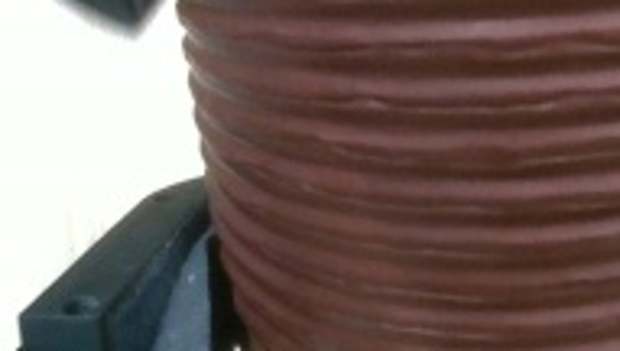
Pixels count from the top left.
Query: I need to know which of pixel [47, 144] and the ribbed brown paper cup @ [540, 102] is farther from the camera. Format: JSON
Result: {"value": "pixel [47, 144]"}
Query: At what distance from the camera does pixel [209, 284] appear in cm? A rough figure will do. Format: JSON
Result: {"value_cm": 7}
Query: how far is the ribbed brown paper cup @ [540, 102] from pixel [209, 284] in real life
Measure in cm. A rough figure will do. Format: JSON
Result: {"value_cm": 4}
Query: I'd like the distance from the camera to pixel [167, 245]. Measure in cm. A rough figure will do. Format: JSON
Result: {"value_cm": 7}
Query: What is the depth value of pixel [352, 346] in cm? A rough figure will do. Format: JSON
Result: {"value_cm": 6}
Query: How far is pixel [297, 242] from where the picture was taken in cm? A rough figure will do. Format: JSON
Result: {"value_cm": 5}
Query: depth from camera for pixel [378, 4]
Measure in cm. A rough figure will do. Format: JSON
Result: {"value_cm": 4}
